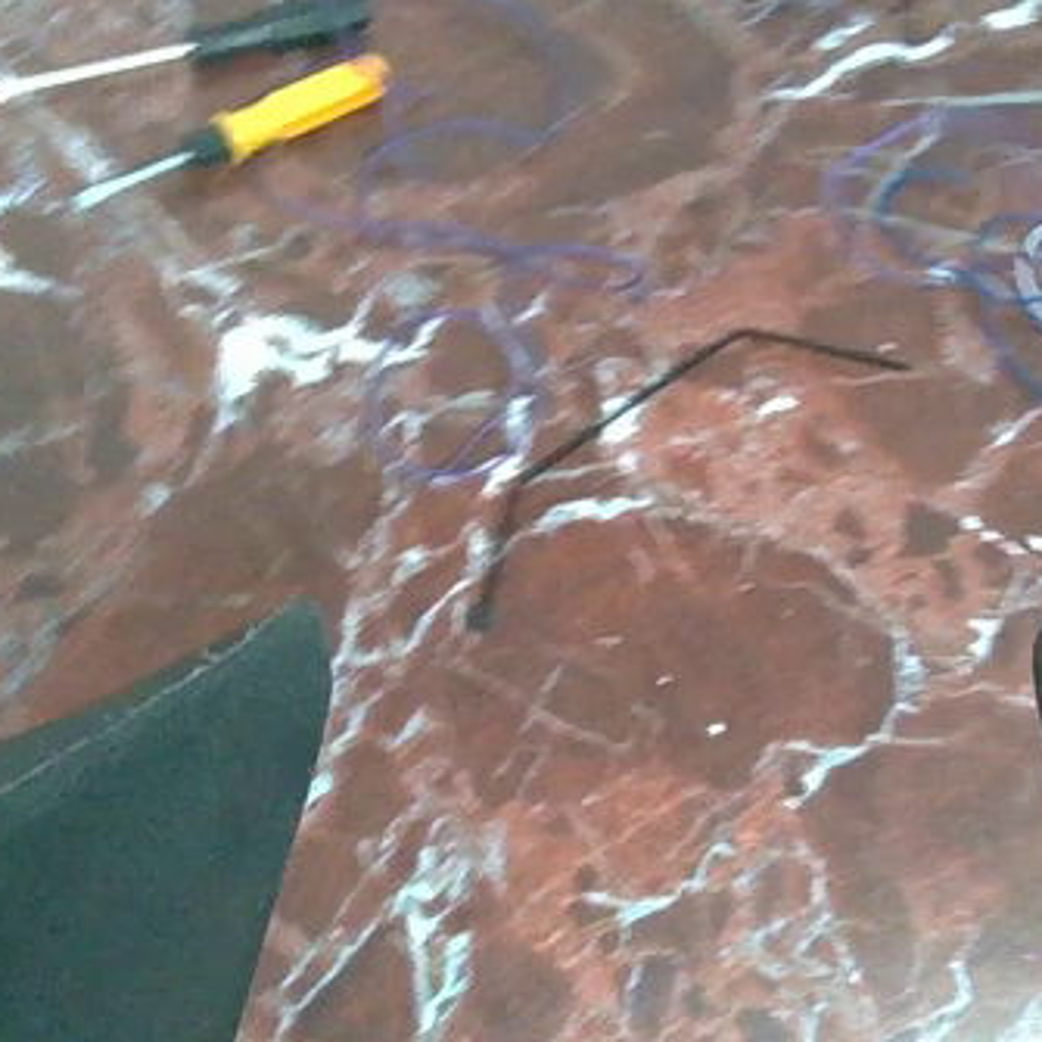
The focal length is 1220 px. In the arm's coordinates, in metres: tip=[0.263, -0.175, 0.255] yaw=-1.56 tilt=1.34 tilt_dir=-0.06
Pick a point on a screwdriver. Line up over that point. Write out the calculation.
Screwdriver: at (346, 88)
Going straight down, the gripper lands at: (426, 883)
Error right in the picture ≈ -0.061 m
Error up in the picture ≈ 0.299 m
Picture right, in the arm's axes = (cos(yaw), sin(yaw)) = (cos(-1.56), sin(-1.56)) = (0.011, -1.000)
Picture up, in the arm's axes = (-sin(yaw), cos(yaw)) = (1.000, 0.011)
Move = error right * picture right + error up * picture up = -0.061 * (0.011, -1.000) + 0.299 * (1.000, 0.011) = (0.298, 0.064) m
Target = tip + move = (0.263, -0.175) + (0.298, 0.064) = (0.561, -0.111) m
Length of the move = sqrt(0.298^2 + 0.064^2) = 0.305 m
Already lined up (within 0.02 m)? 0.305 >= 0.02, so no
